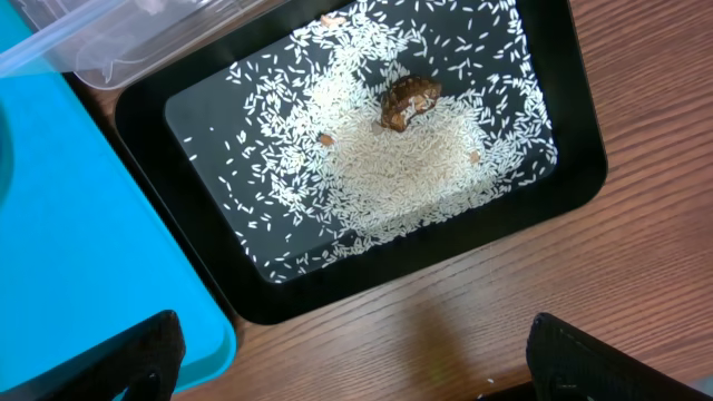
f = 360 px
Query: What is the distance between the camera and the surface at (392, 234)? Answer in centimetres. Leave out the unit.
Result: 28.5
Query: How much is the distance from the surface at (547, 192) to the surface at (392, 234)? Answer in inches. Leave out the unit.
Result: 4.6
